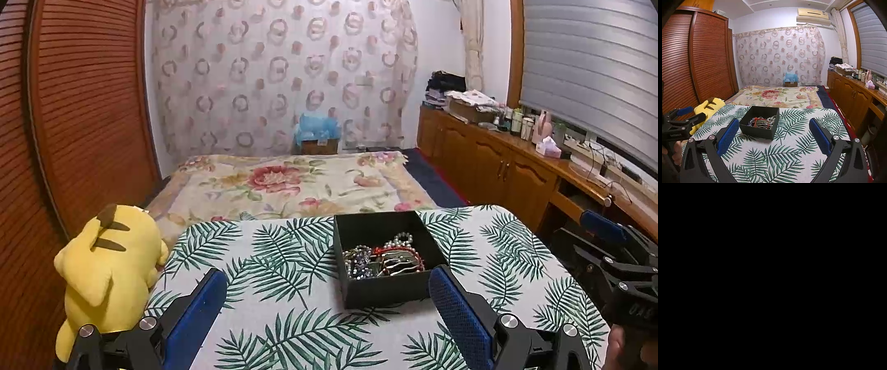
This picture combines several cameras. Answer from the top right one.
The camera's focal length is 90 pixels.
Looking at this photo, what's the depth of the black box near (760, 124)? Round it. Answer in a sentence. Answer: It's 0.3 m away.
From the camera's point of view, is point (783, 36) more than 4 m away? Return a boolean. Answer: false
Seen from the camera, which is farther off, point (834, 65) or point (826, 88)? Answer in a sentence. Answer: Point (826, 88) is further away.
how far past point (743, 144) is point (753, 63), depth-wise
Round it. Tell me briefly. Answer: Looks like 1.9 m.
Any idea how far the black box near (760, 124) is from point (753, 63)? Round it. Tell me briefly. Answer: approx 2.1 m
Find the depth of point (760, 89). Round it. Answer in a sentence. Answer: It's 1.5 m away.
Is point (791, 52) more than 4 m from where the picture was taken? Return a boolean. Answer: false
